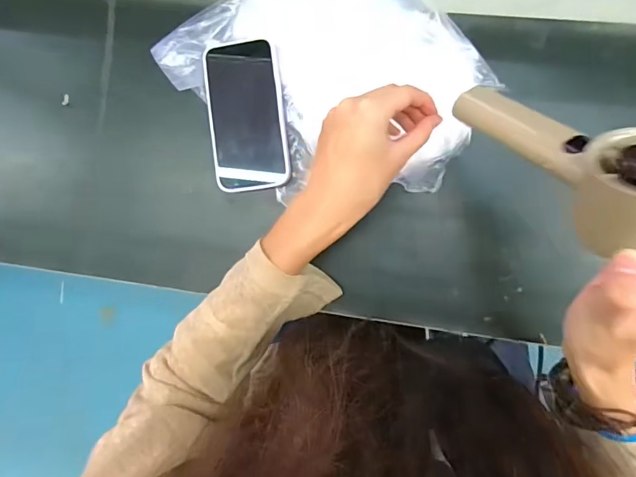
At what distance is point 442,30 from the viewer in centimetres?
40.1

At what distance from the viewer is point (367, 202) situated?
33.1 cm

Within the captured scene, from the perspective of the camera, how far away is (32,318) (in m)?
1.65

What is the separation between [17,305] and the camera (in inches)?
63.58

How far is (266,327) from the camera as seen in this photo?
0.37m

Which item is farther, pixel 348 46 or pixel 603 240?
pixel 348 46

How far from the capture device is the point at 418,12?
0.41 meters

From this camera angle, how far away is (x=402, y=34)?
1.346ft

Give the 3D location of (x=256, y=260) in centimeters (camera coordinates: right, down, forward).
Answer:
(-4.9, 1.6, 35.5)

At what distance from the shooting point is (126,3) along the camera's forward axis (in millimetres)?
438

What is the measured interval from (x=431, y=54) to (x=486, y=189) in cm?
18.1

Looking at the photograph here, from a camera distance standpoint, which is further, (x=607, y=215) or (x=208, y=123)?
(x=208, y=123)

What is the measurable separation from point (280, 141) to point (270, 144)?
1.0cm

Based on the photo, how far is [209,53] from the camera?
42.7 cm

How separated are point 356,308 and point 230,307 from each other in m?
0.14

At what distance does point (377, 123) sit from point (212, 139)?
0.645 ft

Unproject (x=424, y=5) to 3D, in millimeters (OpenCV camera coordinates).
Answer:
(104, -227, 403)

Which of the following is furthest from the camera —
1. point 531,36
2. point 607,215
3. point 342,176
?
point 531,36

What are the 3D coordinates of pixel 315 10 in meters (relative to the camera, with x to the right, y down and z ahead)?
(-0.002, -0.225, 0.407)

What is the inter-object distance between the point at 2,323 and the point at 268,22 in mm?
1647

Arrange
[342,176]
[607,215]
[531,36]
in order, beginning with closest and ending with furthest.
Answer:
1. [607,215]
2. [342,176]
3. [531,36]

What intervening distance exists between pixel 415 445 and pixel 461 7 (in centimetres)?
37.7

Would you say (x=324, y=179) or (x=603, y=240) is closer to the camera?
(x=603, y=240)
